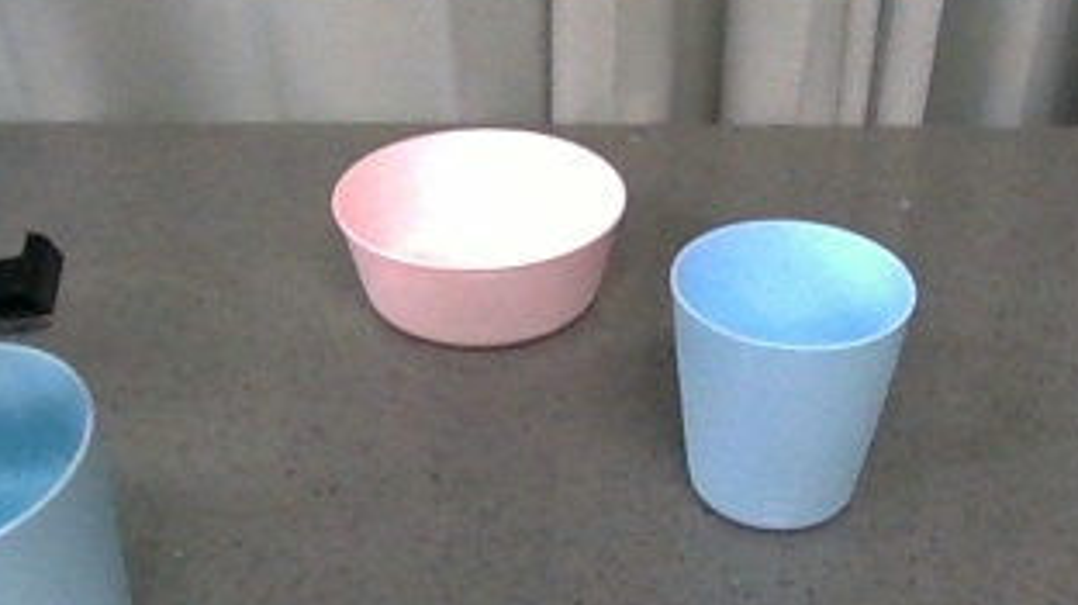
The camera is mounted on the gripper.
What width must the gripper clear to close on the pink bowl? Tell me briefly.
Something like 11.3 cm.
